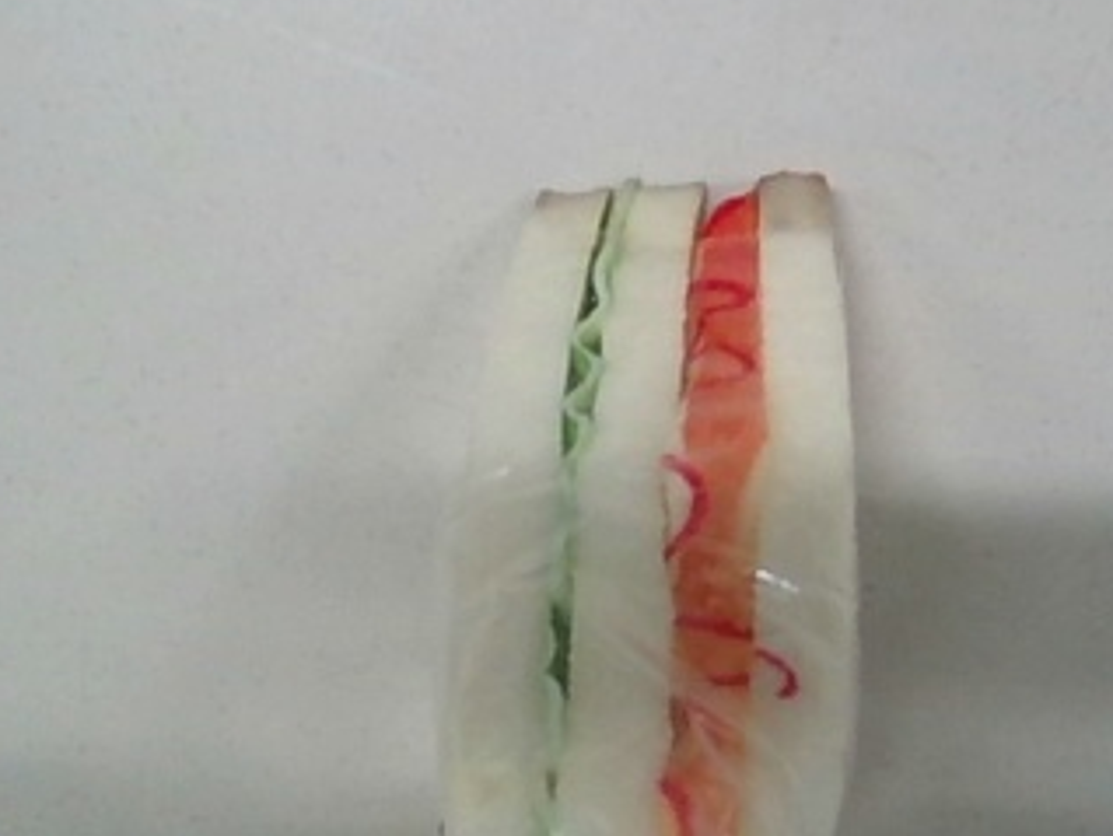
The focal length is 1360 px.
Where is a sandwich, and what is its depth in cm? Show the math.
Pixel: (649, 753)
Edge pixels: (442, 753), (848, 763)
Apparent size = √((848 - 442)² + (763 - 753)²) = 406 px
Actual size ≈ 4.7 cm
Depth = focal length · actual size / apparent size = 1360 · 4.7 / 406 = 15.7 cm
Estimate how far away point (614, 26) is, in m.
0.208
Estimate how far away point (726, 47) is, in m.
0.208
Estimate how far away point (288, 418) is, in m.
0.220
